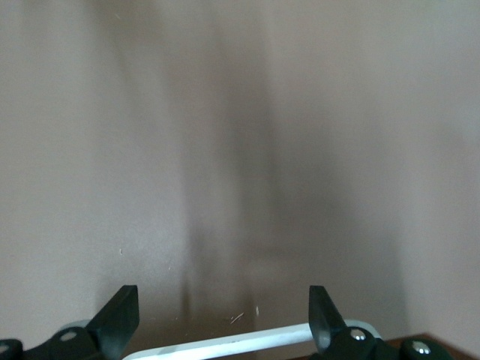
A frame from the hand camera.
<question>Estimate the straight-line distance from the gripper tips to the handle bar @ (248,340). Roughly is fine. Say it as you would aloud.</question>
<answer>six centimetres</answer>
